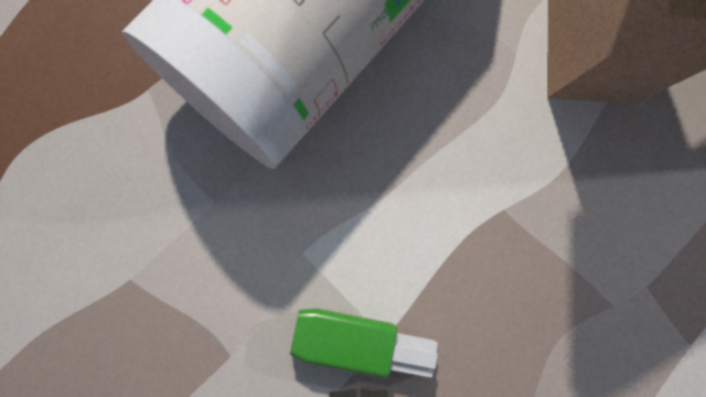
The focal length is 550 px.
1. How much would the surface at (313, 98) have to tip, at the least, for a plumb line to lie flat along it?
24°
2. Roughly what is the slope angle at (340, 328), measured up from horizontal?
1°
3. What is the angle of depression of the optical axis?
82°
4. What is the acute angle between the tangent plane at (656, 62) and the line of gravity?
0°
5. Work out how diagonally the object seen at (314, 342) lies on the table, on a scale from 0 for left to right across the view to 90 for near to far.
11°
